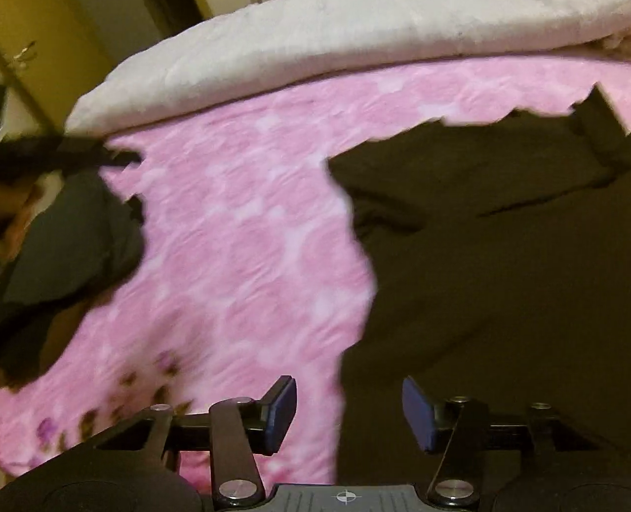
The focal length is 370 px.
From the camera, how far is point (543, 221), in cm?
37.9 centimetres
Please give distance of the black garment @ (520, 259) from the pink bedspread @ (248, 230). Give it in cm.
36.8 centimetres
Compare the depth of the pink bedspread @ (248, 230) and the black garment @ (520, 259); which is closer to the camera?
the black garment
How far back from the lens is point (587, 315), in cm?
30.0 centimetres
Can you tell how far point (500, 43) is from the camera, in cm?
63.3 centimetres
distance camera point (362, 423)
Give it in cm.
31.4 centimetres
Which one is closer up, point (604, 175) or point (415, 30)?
point (604, 175)
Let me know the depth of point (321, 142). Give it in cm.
61.1 centimetres
